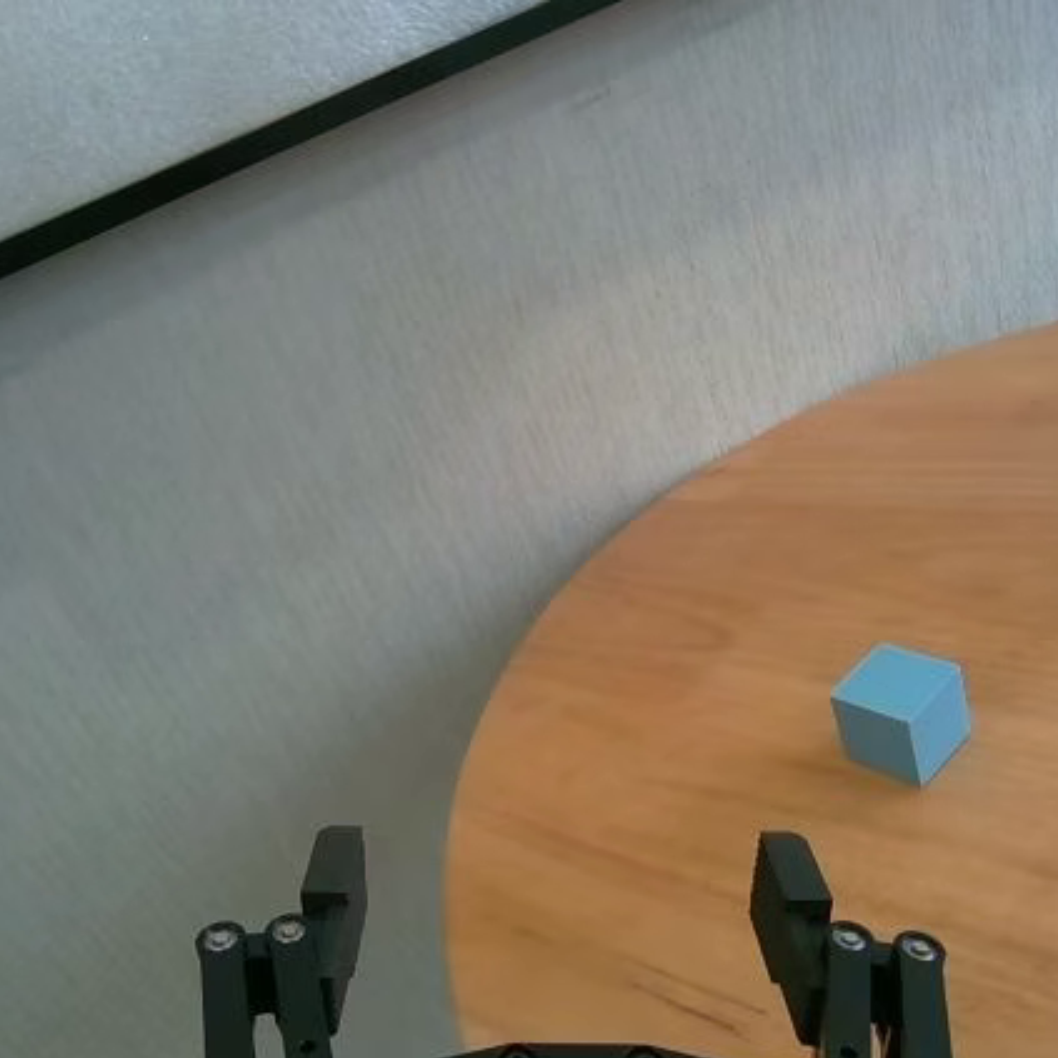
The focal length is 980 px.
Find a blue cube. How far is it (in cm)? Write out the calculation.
Location: (901, 714)
Edges: (834, 690), (967, 734)
Size in pixels = √((967 - 834)² + (734 - 690)²) = 140 px
Actual size ≈ 4.6 cm
Distance = focal length × actual size / size in pixels = 980 × 4.6 / 140 = 32.2 cm
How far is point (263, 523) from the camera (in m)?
0.497
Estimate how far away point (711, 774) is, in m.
0.363
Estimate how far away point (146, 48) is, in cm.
36.5
